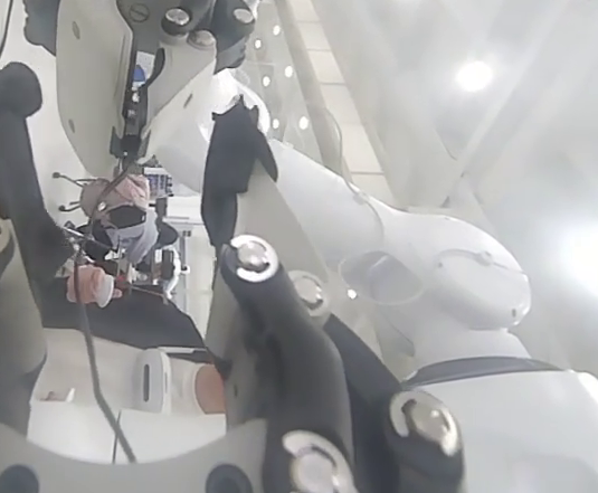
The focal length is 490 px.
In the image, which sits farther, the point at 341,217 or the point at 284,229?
the point at 341,217

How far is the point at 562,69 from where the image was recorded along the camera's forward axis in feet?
14.604

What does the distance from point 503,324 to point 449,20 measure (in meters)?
5.161

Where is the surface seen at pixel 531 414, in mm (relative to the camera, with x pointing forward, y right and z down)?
(431, 140, 102)

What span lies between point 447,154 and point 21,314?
5562 millimetres

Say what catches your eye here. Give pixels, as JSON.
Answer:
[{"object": "zip tie", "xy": [89, 343]}]

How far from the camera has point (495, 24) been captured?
4736 mm

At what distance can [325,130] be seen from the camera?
582.1 centimetres

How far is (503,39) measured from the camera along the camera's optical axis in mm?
4714

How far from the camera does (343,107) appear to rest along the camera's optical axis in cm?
593.6

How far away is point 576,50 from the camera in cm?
435.1

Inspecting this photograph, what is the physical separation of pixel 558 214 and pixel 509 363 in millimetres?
4618

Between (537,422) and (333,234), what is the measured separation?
197 millimetres

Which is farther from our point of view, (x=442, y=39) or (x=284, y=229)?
(x=442, y=39)

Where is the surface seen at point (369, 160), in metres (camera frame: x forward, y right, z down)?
(5.890, 0.703, -0.983)

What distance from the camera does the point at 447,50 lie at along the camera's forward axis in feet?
16.910

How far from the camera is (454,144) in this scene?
531.8 cm
